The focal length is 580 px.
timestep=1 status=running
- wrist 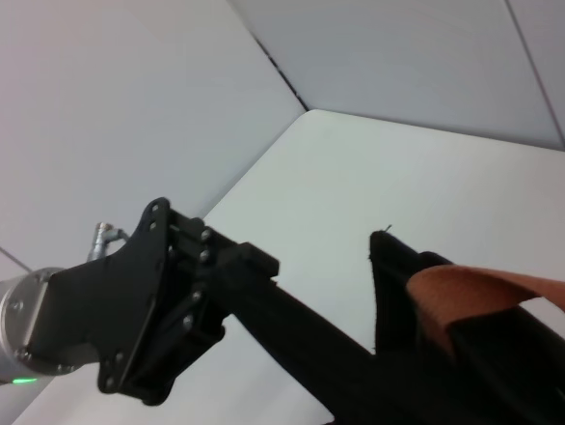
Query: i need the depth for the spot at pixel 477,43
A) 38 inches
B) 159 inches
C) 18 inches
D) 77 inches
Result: C)
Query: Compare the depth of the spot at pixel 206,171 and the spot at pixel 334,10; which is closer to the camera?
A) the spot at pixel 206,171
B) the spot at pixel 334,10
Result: B)
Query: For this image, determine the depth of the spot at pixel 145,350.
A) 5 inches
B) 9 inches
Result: B)
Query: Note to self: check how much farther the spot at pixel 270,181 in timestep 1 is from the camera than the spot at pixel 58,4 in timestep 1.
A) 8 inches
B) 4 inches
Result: B)
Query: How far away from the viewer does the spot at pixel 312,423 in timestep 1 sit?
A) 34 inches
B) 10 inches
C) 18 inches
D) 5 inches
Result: C)
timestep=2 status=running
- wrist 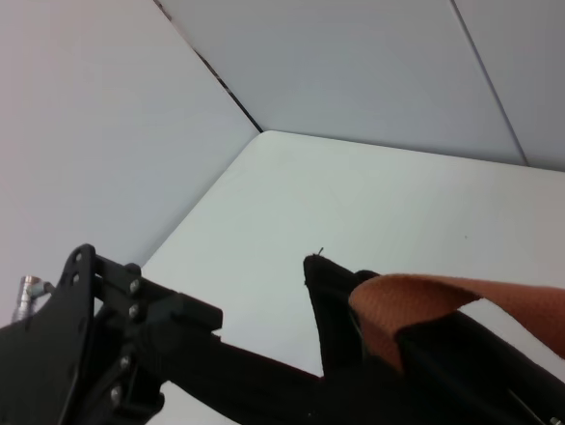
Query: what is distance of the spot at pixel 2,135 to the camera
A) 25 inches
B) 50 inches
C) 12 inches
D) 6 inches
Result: A)
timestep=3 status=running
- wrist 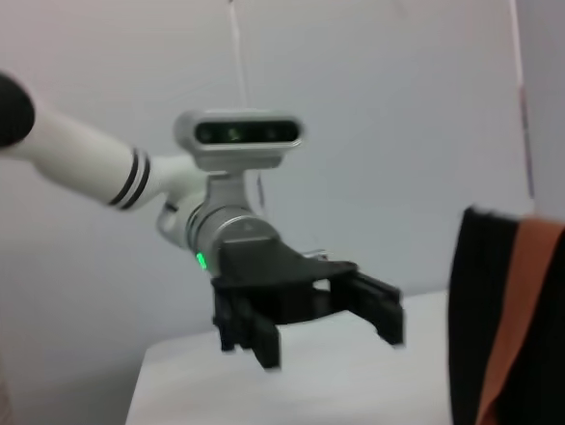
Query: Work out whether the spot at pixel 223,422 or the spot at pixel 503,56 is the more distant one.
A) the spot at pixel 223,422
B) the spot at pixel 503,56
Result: B)
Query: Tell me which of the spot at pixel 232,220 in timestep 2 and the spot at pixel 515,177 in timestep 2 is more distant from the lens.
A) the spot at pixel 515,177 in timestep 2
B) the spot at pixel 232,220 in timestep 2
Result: B)
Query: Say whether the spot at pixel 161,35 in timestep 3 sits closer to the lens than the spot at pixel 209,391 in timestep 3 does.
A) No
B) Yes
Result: A)
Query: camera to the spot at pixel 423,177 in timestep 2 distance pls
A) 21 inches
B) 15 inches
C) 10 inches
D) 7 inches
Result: A)
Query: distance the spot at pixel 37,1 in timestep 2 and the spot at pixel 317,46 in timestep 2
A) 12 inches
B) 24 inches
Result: A)
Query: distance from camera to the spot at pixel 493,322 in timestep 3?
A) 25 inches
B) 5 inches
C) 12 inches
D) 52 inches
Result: C)
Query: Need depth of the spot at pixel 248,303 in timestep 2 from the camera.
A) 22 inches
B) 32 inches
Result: A)
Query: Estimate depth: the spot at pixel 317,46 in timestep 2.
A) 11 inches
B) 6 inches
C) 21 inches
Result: C)
